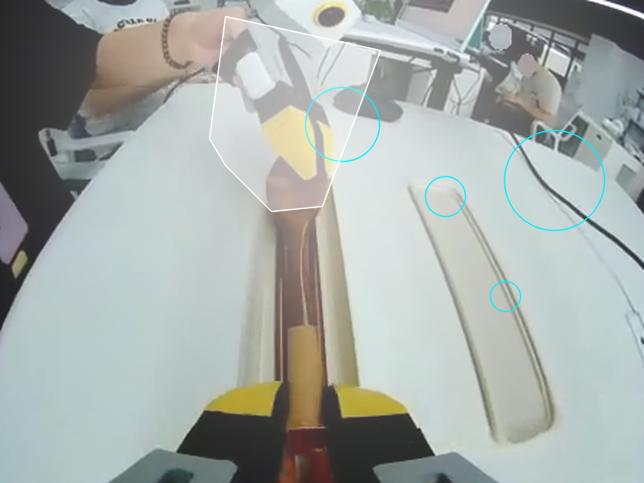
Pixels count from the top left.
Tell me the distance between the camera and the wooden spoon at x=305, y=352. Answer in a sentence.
Relative to the camera, the wooden spoon at x=305, y=352 sits at a depth of 12.7 cm.
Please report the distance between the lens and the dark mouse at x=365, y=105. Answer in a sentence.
Relative to the camera, the dark mouse at x=365, y=105 sits at a depth of 39.2 cm.
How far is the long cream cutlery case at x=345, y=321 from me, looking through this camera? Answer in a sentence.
Seen from the camera, the long cream cutlery case at x=345, y=321 lies at a depth of 16.8 cm.
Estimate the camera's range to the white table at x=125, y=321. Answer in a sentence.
The image puts the white table at x=125, y=321 at a depth of 14.2 cm.
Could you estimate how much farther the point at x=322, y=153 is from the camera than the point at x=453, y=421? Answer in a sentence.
Taking the point at x=453, y=421 as the reference, the point at x=322, y=153 is farther away by 7.9 cm.
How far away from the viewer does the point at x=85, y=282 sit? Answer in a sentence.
Relative to the camera, the point at x=85, y=282 sits at a depth of 15.3 cm.
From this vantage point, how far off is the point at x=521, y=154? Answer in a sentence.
The camera sees the point at x=521, y=154 at a depth of 43.7 cm.
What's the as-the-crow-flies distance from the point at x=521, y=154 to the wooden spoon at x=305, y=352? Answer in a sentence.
The distance from the point at x=521, y=154 to the wooden spoon at x=305, y=352 is 51.7 cm.
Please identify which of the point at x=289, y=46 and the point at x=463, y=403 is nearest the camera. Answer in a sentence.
Looking at the point at x=289, y=46 and the point at x=463, y=403, the camera sits closer to the point at x=463, y=403.
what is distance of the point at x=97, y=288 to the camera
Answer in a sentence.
The estimated depth of the point at x=97, y=288 from the camera is 15.2 cm.
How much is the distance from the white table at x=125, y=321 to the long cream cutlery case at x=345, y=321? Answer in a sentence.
As the crow flies, the white table at x=125, y=321 to the long cream cutlery case at x=345, y=321 is 12.8 cm.
